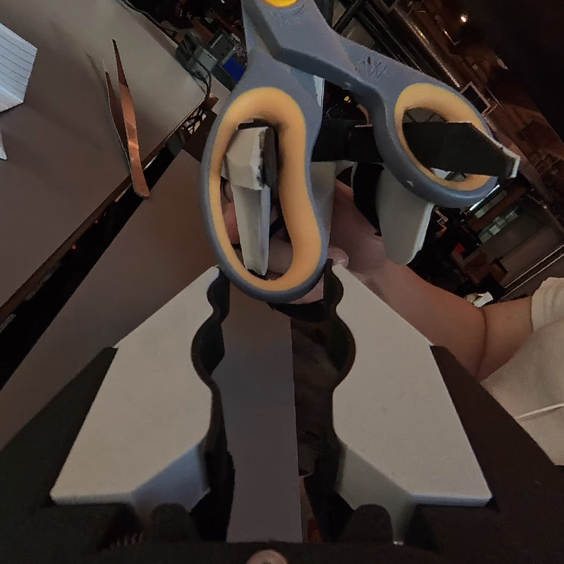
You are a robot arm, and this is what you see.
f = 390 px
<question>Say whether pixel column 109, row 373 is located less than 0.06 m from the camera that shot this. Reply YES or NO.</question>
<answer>NO</answer>
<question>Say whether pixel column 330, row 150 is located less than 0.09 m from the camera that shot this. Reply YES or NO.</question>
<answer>NO</answer>
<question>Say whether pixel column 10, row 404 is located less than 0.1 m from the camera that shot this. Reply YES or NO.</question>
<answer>NO</answer>
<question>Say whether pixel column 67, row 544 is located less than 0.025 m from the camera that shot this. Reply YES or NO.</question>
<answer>NO</answer>
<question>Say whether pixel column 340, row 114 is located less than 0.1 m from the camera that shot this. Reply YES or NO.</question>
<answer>NO</answer>
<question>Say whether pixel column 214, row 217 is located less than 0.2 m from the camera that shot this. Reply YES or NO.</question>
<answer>YES</answer>
